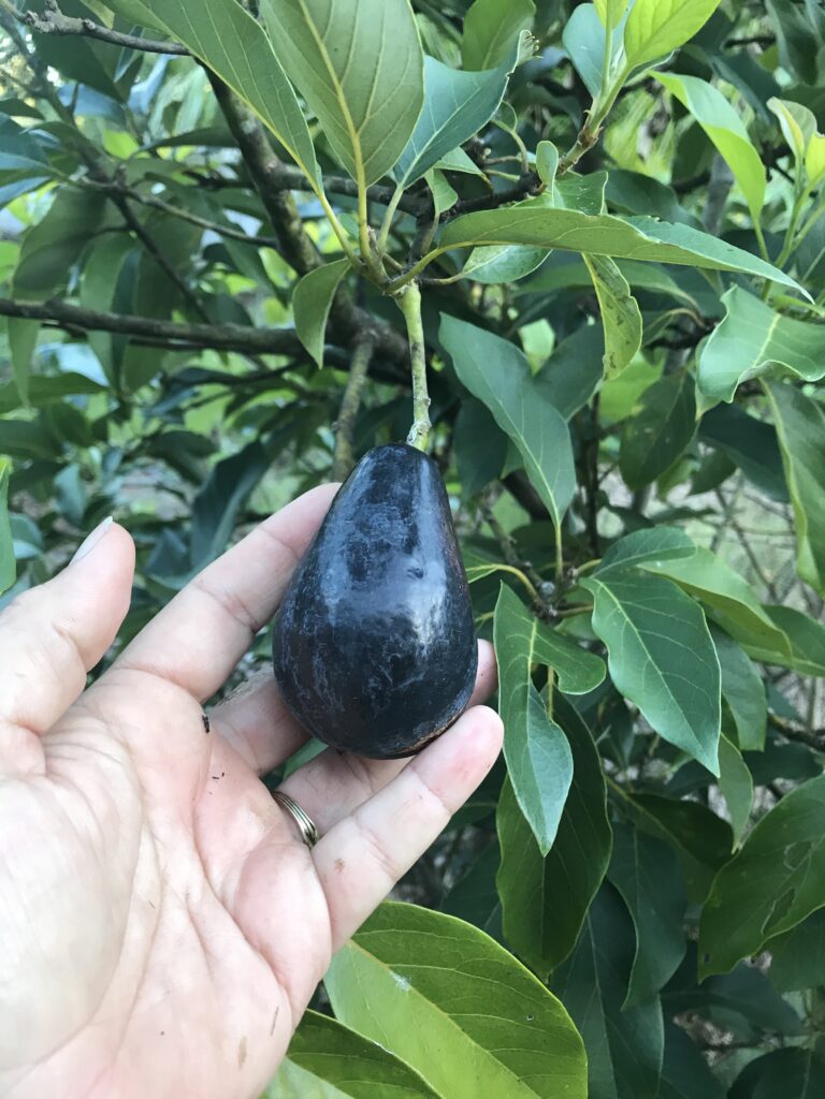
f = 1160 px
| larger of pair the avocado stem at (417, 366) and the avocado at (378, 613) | the avocado |
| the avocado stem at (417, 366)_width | 0.5 centimeters |
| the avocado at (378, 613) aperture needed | 5.9 centimeters |
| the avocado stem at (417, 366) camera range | 38.3 centimeters |
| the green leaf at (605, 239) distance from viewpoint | 32.0 centimeters |
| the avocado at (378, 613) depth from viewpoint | 35.3 centimeters |
